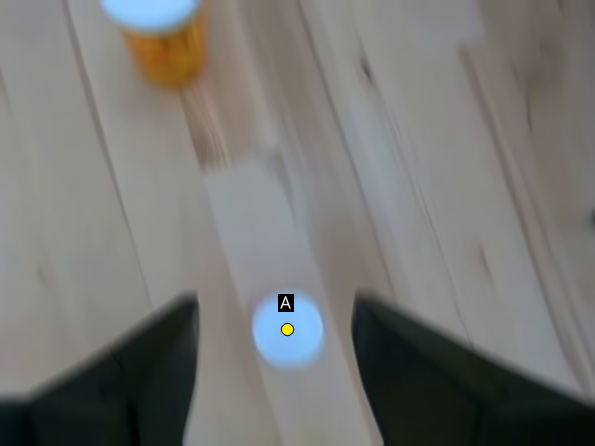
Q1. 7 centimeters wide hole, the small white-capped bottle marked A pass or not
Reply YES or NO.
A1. YES

